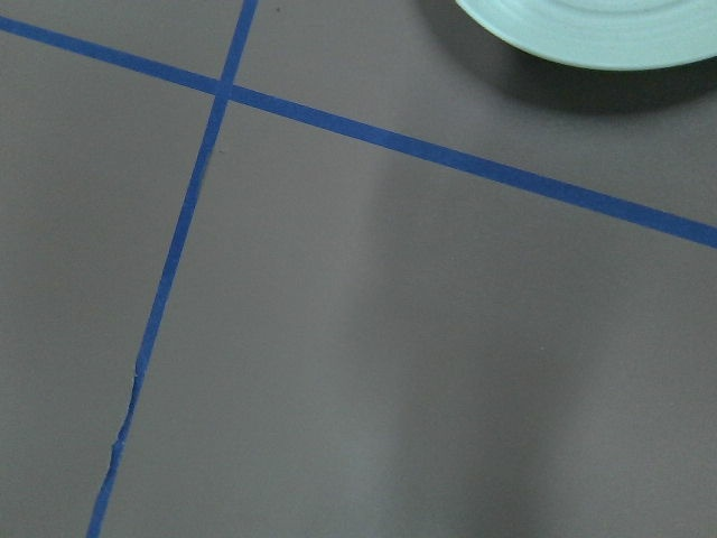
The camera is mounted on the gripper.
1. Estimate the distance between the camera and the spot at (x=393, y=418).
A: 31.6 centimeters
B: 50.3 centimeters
A
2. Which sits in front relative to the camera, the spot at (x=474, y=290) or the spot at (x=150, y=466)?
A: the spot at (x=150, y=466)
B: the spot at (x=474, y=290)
B
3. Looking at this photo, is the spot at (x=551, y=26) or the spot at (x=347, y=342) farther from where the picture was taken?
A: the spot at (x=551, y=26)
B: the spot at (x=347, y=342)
B
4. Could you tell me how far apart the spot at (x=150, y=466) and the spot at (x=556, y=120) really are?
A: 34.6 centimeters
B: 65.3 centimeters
A
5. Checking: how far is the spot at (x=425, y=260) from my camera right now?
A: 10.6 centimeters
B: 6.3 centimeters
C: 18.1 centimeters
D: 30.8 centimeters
D
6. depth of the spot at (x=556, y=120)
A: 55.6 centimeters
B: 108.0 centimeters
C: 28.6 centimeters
C
